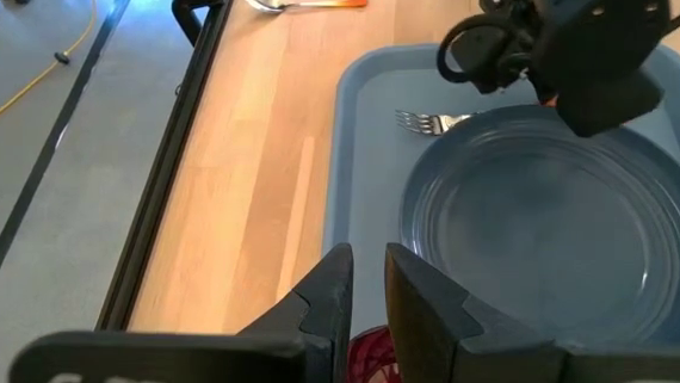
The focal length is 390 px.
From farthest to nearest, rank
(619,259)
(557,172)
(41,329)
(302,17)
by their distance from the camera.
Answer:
(41,329)
(302,17)
(557,172)
(619,259)

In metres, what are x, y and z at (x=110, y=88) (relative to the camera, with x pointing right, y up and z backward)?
(-1.085, 0.485, -1.785)

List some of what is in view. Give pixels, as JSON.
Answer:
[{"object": "cup", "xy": [371, 362]}]

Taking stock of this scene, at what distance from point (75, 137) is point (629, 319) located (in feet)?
6.482

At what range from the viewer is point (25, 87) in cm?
188.2

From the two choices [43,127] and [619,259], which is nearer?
[619,259]

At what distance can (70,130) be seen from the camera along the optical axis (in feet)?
5.553

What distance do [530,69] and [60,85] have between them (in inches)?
87.27

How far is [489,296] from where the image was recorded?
0.344m

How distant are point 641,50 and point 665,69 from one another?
0.236 m

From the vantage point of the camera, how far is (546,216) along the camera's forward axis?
14.51 inches

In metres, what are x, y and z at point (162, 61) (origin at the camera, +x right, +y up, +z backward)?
(-0.849, 0.623, -1.820)

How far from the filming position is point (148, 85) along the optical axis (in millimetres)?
1752

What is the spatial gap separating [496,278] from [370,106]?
0.233 m

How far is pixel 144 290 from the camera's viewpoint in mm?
394

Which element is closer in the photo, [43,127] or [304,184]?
[304,184]

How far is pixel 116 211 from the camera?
1442 mm

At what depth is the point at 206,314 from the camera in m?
0.373
